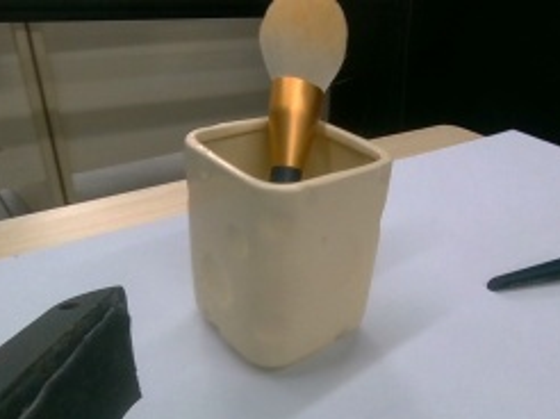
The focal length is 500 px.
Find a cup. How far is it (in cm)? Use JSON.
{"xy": [283, 237], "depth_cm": 21.1}
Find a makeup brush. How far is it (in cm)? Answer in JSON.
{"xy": [303, 23], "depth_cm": 24.5}
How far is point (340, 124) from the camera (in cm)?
143.0
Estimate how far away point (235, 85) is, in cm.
161.3
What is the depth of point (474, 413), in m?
0.251
